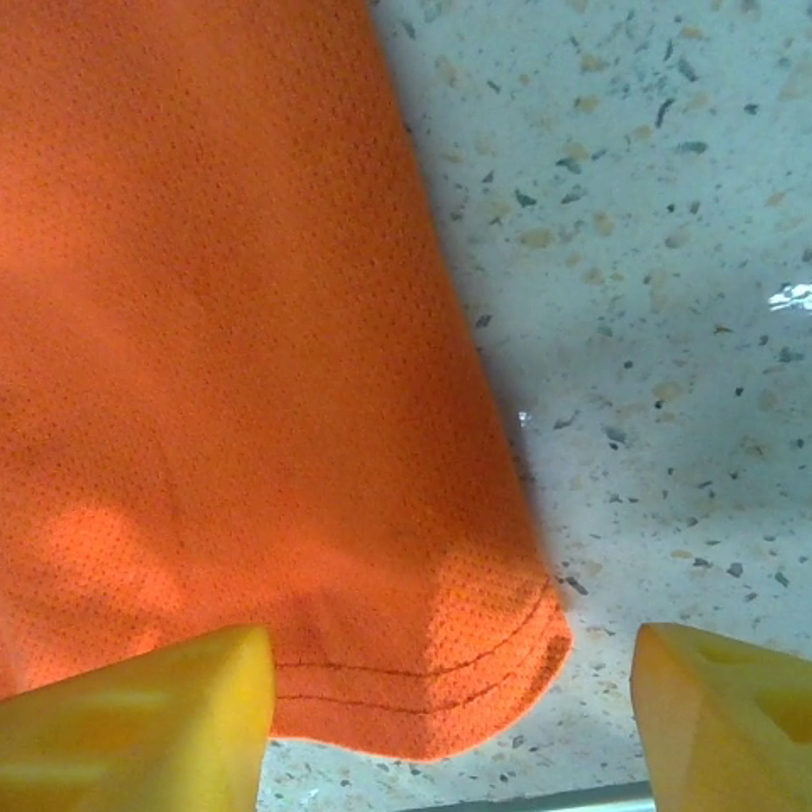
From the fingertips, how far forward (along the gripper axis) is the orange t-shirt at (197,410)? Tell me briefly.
About 1.2 inches, forward only.

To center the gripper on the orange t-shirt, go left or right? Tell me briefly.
Hmm, left.

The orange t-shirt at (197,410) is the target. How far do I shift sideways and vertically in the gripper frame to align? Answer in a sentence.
It's 1.7 inches left and 0.9 inches up.

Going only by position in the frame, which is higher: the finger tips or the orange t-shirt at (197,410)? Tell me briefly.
In the frame, the orange t-shirt at (197,410) appears higher than the finger tips.

